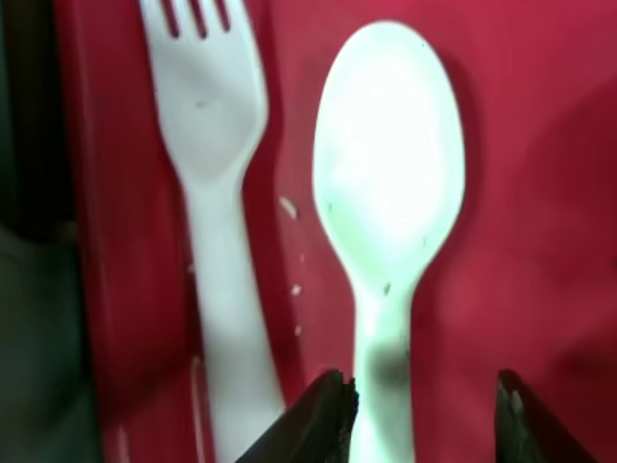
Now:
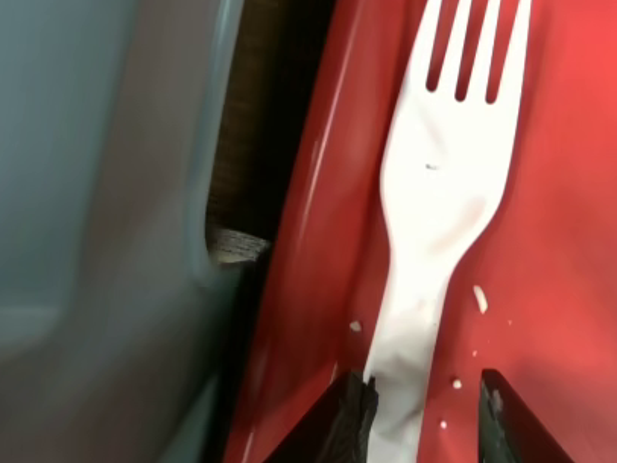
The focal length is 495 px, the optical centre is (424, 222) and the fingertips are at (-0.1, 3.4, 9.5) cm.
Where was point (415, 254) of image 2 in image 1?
[207, 184]
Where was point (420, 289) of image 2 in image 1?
[223, 211]
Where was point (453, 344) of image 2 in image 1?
[280, 253]
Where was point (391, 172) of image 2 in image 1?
[168, 123]
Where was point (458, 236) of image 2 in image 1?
[238, 152]
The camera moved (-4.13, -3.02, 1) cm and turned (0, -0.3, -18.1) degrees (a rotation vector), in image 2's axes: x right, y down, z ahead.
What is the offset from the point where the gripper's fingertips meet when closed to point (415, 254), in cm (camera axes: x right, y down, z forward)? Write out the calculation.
Match in image 1: (207, 184)
Lens distortion: small
Without the rotation = (207, 184) rotated by (0, 0.3, 18.1) degrees = (233, 119)
Parallax in x = 233 − 415 = -182 px
Pixels from centre = 233 − 424 = -191 px
Depth = (focal length × move right − pixels from centre × move ahead) / parallax = (495 × (-4.13) − (-191) × 1) / (-182) = (-2044.35 − (-191)) / (-182) = -1853.35 / (-182) = 10.2 cm
Right of the camera = (x − centre x) × depth / focal length = (415 − 424) × 10.2 / 495 = -0.2 cm
Down from the camera = (y − centre y) × depth / focal length = (254 − 222) × 10.2 / 495 = 0.7 cm
Offset = (right, down, depth) − fingertips = (-0.2, 0.7, 10.2) − (-0.1, 3.4, 9.5) = (-0.1, -2.7, 0.7) cm
Would the fingertips close on that exact spot? no
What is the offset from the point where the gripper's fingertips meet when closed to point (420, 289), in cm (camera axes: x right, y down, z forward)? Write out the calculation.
Match in image 1: (223, 211)
Lens distortion: small
Without the rotation = (223, 211) rotated by (0, 0.3, 18.1) degrees = (239, 150)
Parallax in x = 239 − 420 = -181 px
Pixels from centre = 239 − 424 = -185 px
Depth = (focal length × move right − pixels from centre × move ahead) / parallax = (495 × (-4.13) − (-185) × 1) / (-181) = (-2044.35 − (-185)) / (-181) = -1859.35 / (-181) = 10.3 cm
Right of the camera = (x − centre x) × depth / focal length = (420 − 424) × 10.3 / 495 = -0.1 cm
Down from the camera = (y − centre y) × depth / focal length = (289 − 222) × 10.3 / 495 = 1.4 cm
Offset = (right, down, depth) − fingertips = (-0.1, 1.4, 10.3) − (-0.1, 3.4, 9.5) = (0.0, -2.0, 0.8) cm
Would the fingertips close on that exact spot? no
